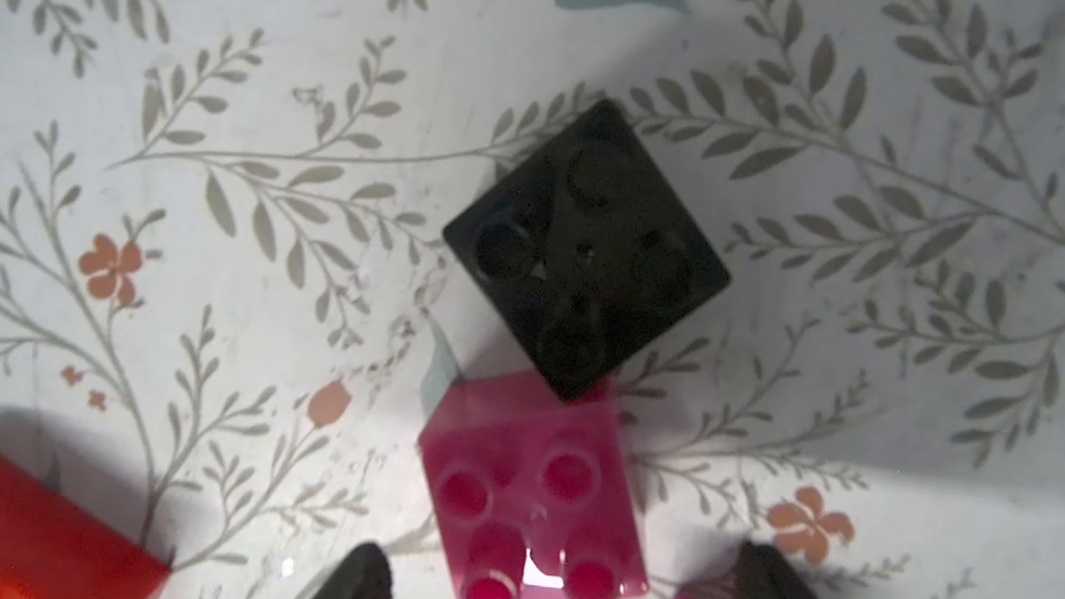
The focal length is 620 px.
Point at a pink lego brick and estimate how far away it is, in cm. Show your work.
Pixel: (526, 470)
Edges: (435, 512), (627, 478)
Apparent size = √((627 − 435)² + (512 − 478)²) = 195 px
Physical size ≈ 3.0 cm
Depth = focal length × physical size / apparent size = 620 × 3.0 / 195 = 9.5 cm
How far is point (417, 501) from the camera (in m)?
0.123
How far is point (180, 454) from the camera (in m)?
0.125
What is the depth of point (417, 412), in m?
0.120
